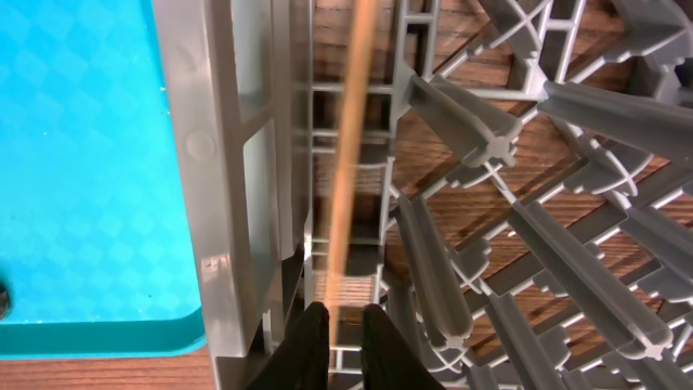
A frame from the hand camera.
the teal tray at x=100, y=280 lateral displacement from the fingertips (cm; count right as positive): -14.2
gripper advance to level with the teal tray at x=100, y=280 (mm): 90
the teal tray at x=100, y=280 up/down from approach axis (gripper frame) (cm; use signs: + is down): 5.9
